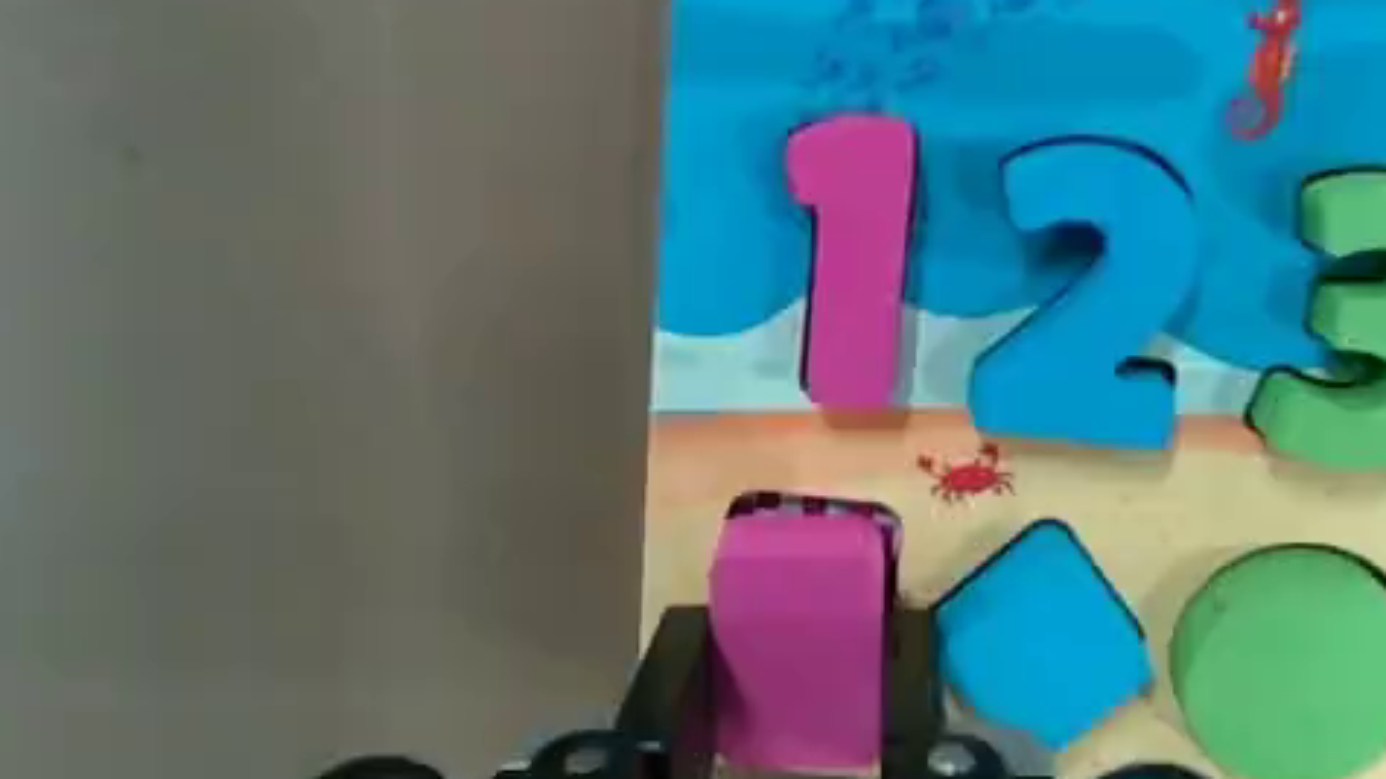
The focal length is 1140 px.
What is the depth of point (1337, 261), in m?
0.141
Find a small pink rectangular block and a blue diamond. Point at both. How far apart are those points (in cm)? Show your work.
Small pink rectangular block: at (795, 602), depth ≈ 14.2 cm
Blue diamond: at (1031, 640), depth ≈ 15.0 cm
Difference across the image ≈ 3.2 cm
Depth difference = 15.0 − 14.2 = 0.8 cm
Straight-line distance = √(difference across the image² + depth difference²) = √(3.2² + 0.8²) = 3.3 cm
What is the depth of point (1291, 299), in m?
0.143
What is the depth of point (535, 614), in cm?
16.6
